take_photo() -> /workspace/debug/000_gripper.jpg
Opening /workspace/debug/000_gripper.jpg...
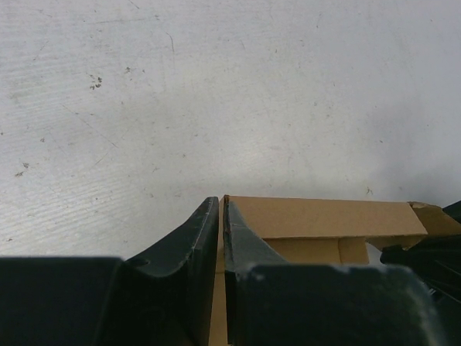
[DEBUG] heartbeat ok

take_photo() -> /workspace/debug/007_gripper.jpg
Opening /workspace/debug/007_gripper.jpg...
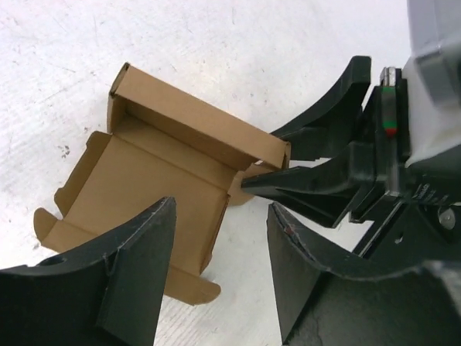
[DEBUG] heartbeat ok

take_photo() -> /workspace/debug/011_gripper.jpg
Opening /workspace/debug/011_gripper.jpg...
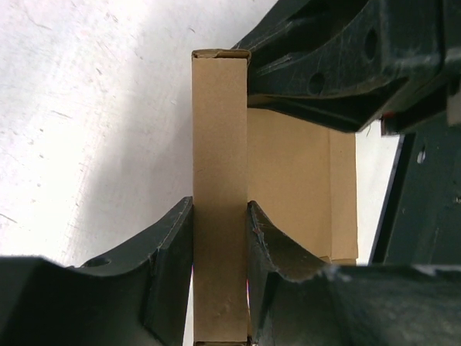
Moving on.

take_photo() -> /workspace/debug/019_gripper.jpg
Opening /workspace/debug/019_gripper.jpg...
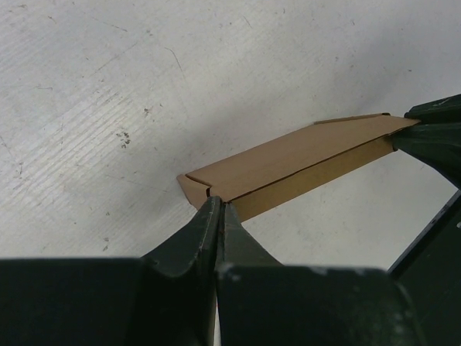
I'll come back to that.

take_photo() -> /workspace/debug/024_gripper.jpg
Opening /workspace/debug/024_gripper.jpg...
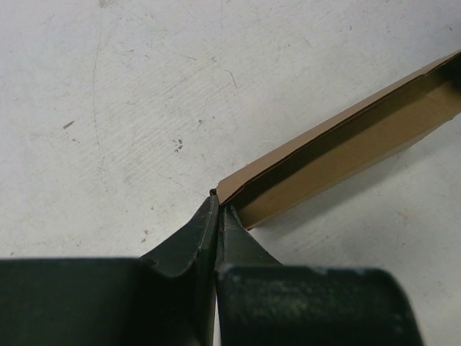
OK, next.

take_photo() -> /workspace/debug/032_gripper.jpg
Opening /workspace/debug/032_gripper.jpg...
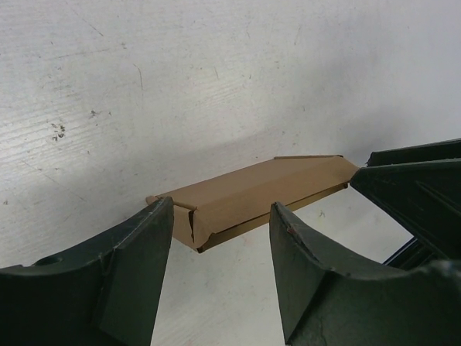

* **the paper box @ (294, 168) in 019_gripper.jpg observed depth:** 17cm
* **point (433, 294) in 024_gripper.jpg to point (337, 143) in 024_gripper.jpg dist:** 13cm
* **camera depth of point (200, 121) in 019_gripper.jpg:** 24cm
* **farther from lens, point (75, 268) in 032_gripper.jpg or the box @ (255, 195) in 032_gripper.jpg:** The box @ (255, 195) in 032_gripper.jpg
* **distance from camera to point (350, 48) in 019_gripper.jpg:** 28cm
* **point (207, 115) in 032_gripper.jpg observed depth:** 26cm
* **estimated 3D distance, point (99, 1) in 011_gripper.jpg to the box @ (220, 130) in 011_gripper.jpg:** 13cm
